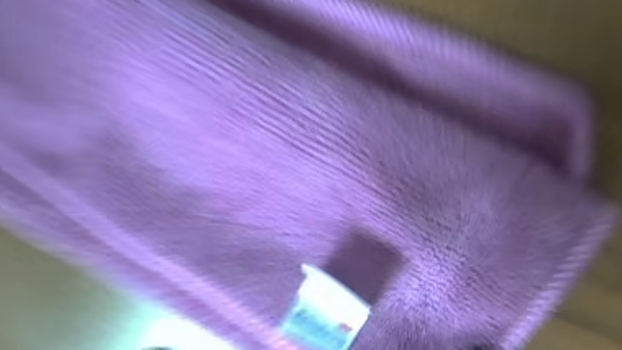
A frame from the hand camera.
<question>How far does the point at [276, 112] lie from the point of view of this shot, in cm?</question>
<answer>~17.4 cm</answer>
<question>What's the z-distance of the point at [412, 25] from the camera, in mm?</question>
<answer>~171 mm</answer>
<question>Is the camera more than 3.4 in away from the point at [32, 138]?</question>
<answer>Yes</answer>
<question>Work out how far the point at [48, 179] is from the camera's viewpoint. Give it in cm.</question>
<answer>~19.8 cm</answer>
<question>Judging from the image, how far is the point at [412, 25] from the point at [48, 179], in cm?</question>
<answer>~14.2 cm</answer>
